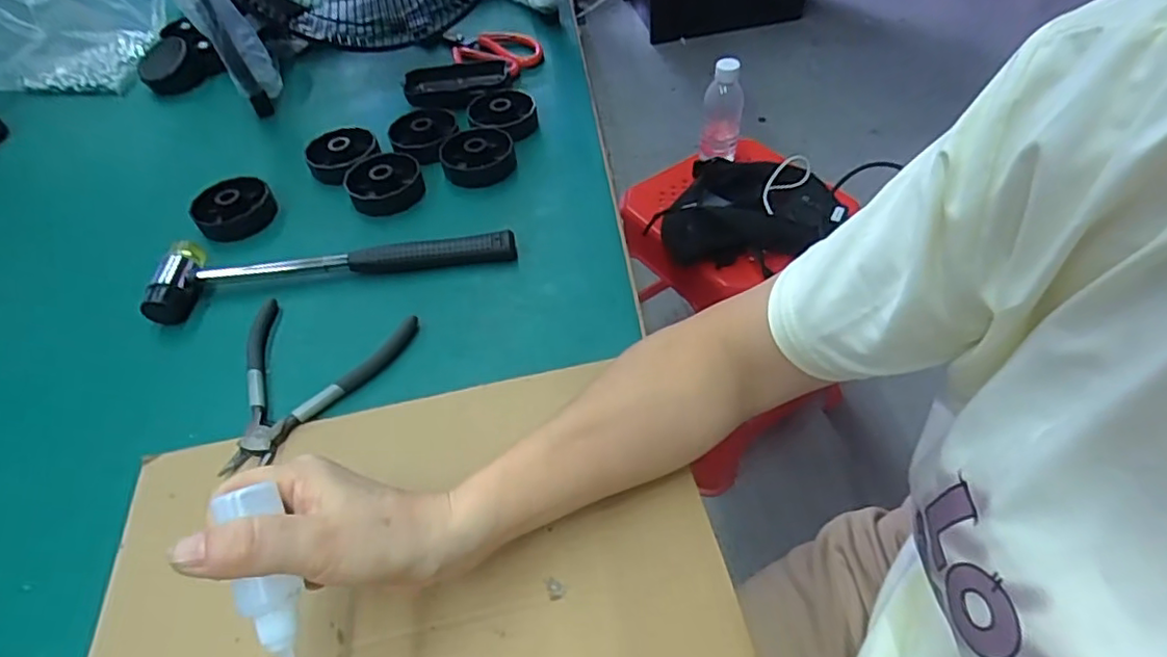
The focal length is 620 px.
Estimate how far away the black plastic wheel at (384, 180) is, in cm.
56.4
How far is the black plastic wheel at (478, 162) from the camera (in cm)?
57.6
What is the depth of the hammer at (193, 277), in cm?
50.1
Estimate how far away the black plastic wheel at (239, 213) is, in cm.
55.3
